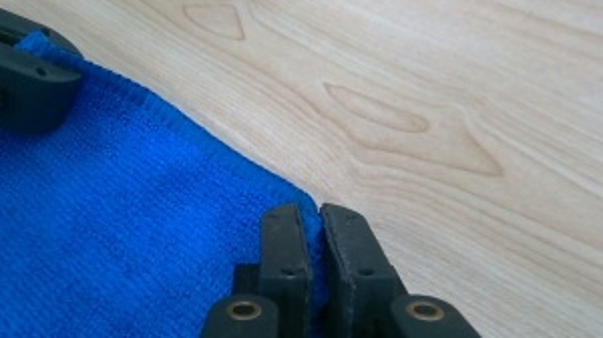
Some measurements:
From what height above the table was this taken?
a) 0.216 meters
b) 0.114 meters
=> b)
